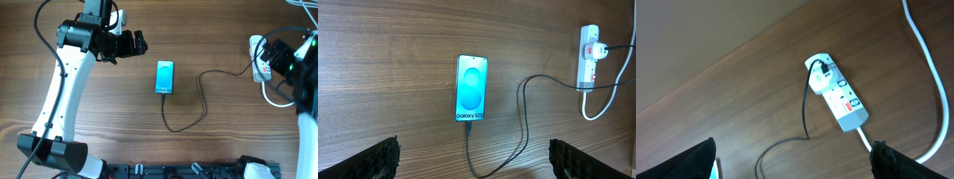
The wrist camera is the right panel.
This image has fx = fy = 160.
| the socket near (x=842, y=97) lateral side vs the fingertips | Right |
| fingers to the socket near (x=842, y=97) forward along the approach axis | 0.26 metres |
